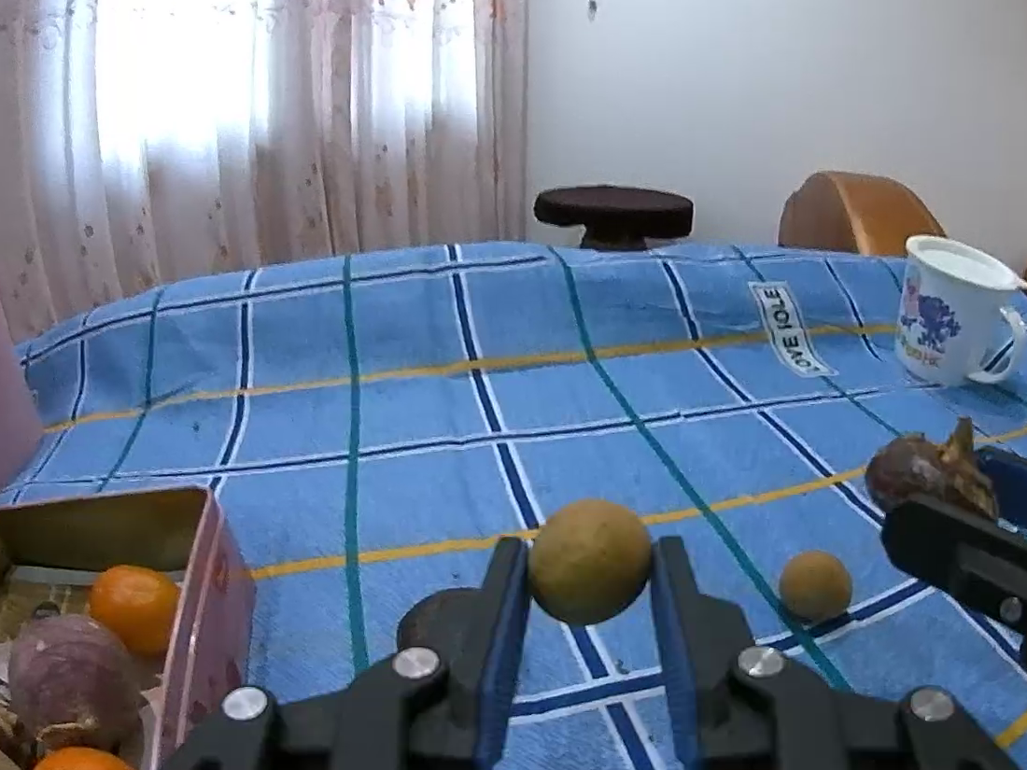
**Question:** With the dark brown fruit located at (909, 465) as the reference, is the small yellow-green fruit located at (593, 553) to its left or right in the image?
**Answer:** left

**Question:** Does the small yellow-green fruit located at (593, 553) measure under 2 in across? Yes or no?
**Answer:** yes

